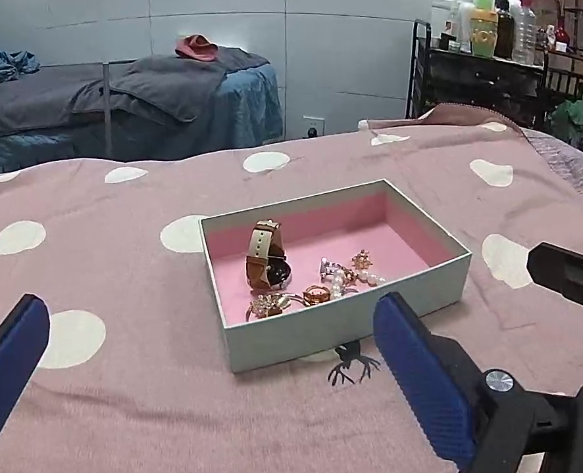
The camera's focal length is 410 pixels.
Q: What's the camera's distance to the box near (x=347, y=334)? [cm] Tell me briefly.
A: About 29.4 cm from the camera.
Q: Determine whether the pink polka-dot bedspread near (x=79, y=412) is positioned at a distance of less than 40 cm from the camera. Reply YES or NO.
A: YES
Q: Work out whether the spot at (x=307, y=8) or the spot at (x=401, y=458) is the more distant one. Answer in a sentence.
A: It would be the spot at (x=307, y=8).
